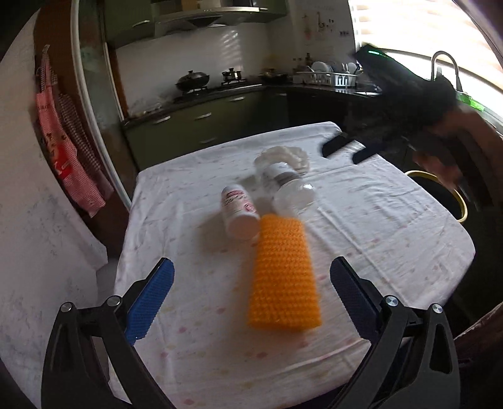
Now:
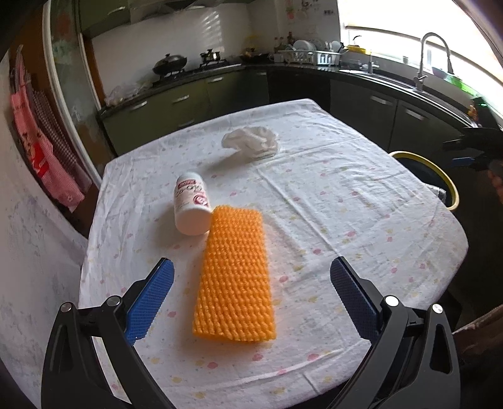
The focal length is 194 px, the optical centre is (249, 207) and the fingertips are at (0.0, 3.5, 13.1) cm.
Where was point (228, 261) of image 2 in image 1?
[279, 260]
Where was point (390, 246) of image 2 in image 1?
[408, 251]
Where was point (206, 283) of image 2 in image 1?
[260, 279]
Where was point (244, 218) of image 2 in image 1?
[289, 225]
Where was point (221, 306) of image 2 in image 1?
[275, 298]
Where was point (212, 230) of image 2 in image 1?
[263, 234]
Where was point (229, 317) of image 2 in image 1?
[282, 307]
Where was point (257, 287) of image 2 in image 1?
[305, 281]
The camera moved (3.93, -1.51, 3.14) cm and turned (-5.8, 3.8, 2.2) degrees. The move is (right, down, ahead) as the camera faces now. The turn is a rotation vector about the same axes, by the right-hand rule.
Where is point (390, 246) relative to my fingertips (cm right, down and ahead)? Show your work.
Same point in image 1: (408, 251)
Lens distortion: too large to triangulate
Depth by eye ~ 18.2 cm
Right of the camera ~ 16.8 cm
Down from the camera ~ 4.7 cm
From the fingertips = (right, down, depth) - fingertips = (16.8, 4.7, 18.2) - (0.0, 3.5, 13.1) = (16.8, 1.2, 5.1) cm
Between the fingers? no
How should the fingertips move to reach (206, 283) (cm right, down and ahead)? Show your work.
Same point in image 1: (260, 279)
Lens distortion: too large to triangulate
Depth by eye ~ 15.9 cm
Right of the camera ~ -3.8 cm
Down from the camera ~ 6.7 cm
From the fingertips = (right, down, depth) - fingertips = (-3.8, 6.7, 15.9) - (0.0, 3.5, 13.1) = (-3.8, 3.2, 2.8) cm
Between the fingers? no
